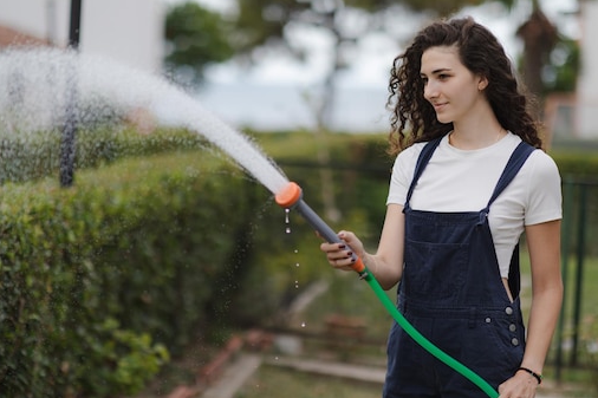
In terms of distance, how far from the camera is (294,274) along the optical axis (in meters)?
7.58

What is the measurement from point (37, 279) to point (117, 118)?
1180 mm

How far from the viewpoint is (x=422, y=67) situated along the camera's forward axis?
2.62 m

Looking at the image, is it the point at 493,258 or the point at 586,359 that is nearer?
the point at 493,258

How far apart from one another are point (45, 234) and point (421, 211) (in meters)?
1.95

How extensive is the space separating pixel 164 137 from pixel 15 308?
172 cm

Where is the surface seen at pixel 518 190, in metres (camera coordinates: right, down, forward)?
(0.58, -0.02, 2.44)

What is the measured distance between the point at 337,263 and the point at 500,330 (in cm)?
47

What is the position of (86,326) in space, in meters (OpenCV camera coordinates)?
(-1.04, 0.63, 4.53)

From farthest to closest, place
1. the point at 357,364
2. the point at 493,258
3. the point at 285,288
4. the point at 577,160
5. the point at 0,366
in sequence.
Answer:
1. the point at 577,160
2. the point at 285,288
3. the point at 357,364
4. the point at 0,366
5. the point at 493,258

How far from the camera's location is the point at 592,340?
244 inches

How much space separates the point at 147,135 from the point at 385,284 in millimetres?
2686

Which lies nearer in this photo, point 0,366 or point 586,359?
point 0,366

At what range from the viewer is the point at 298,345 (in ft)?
24.1

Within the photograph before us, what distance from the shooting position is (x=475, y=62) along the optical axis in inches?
101

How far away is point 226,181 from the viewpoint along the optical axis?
6.94 meters

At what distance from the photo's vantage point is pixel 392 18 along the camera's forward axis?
1430 inches

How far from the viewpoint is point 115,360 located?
5.12 meters

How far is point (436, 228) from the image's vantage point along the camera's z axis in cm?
252

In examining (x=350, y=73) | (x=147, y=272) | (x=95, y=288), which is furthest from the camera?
(x=350, y=73)

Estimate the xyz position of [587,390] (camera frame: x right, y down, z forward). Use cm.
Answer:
(192, 127, 613)

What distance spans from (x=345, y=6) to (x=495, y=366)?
115ft
